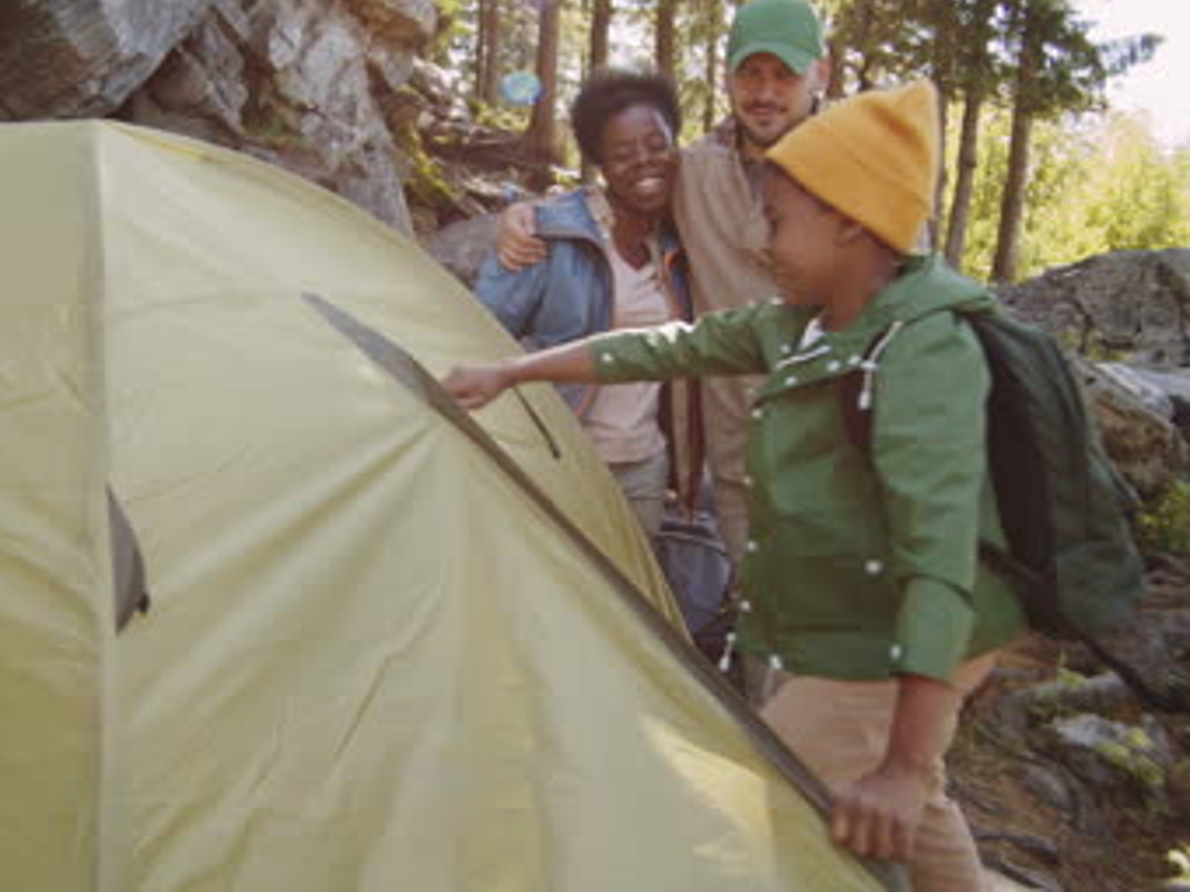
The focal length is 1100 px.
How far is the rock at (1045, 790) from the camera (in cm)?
434.6
